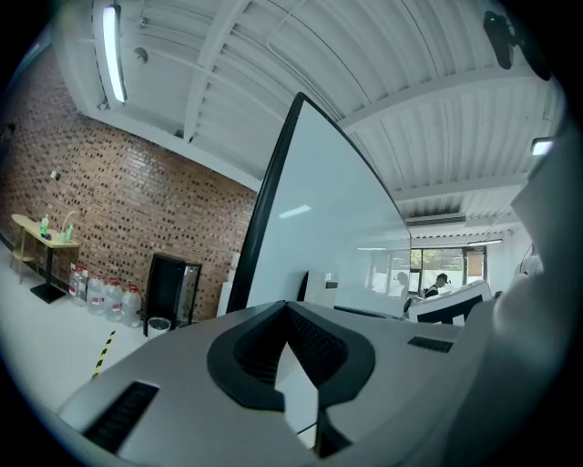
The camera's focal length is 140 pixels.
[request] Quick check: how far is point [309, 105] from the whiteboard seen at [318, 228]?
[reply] About 12.3 inches.
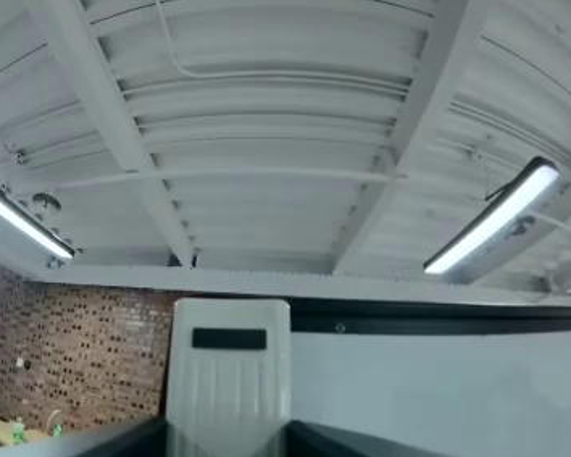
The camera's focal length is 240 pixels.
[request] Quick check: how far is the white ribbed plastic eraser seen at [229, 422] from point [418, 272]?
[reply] About 117.6 inches.
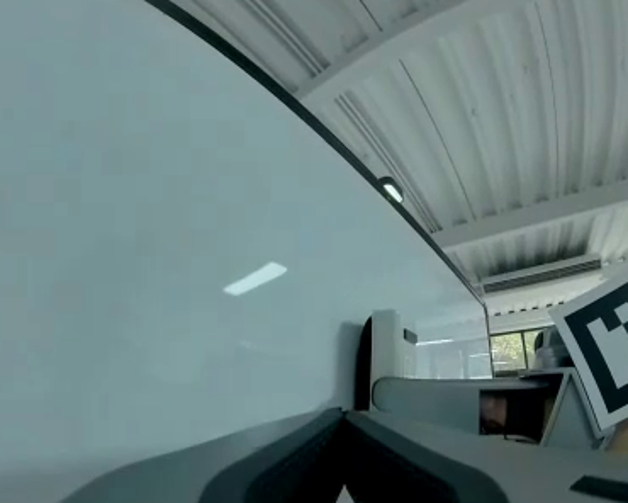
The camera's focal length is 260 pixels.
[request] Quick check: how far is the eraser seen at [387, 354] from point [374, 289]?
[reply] About 3.8 inches.
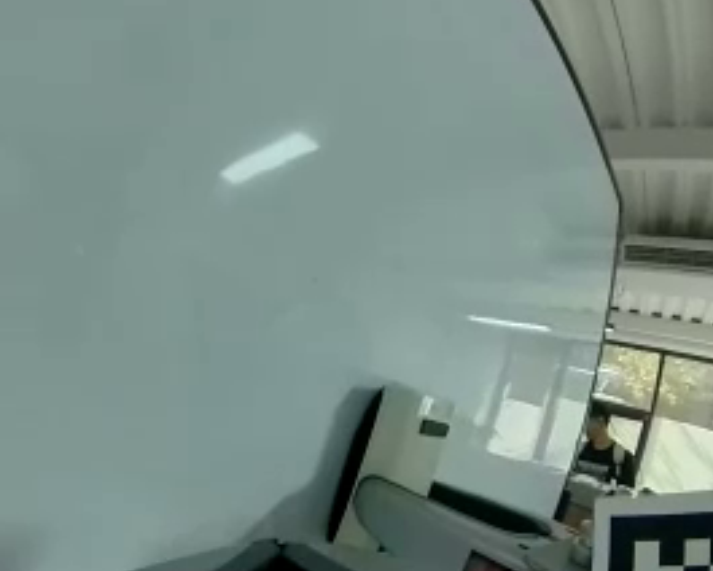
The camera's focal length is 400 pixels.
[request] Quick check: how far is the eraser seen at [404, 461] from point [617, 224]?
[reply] About 31.9 inches.
